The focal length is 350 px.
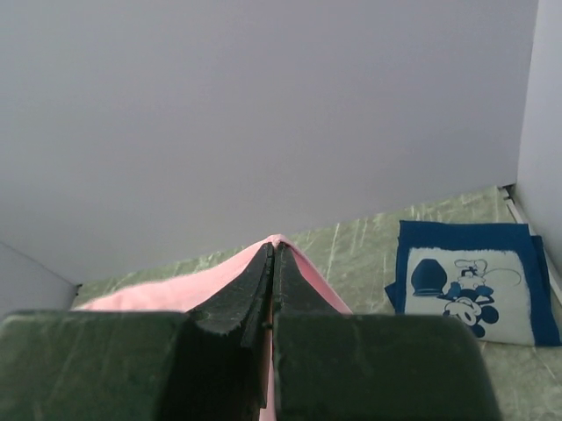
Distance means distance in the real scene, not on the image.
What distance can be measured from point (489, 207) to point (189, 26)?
0.610m

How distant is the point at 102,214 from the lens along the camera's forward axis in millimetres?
784

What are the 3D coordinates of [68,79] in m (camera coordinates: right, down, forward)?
(-0.343, -0.203, 0.536)

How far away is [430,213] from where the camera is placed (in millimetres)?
703

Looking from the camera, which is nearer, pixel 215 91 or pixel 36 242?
pixel 215 91

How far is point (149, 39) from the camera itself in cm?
48.5

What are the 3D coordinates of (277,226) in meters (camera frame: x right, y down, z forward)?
(-0.025, 0.041, 0.797)

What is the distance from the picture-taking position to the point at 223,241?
84.3cm

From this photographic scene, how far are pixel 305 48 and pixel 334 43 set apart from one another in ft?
0.136

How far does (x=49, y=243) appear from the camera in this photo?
2.890 feet

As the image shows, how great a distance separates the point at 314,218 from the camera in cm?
77.2

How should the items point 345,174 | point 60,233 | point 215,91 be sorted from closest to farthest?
1. point 215,91
2. point 345,174
3. point 60,233

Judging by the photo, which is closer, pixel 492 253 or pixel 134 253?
pixel 492 253

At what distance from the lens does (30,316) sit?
3.4 cm

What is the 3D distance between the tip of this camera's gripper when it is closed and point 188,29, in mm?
441

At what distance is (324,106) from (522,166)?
38.5 cm

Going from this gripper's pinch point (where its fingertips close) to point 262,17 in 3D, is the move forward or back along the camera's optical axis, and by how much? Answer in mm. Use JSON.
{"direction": "forward", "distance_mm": 312}

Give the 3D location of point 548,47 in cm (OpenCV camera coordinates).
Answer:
(34.0, -21.0, 44.7)

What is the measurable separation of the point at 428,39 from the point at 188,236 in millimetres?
639

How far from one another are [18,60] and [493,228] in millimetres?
814

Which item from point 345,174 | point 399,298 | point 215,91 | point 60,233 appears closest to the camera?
point 215,91

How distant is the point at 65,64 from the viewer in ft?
1.696

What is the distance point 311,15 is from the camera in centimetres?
45.8

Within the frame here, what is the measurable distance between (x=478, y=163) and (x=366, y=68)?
0.300m

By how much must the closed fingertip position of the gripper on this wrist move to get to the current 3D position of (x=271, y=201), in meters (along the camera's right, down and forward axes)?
(-0.029, -0.034, 0.585)

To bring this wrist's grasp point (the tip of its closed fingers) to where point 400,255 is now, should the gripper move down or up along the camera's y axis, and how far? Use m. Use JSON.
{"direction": "down", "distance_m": 0.069}
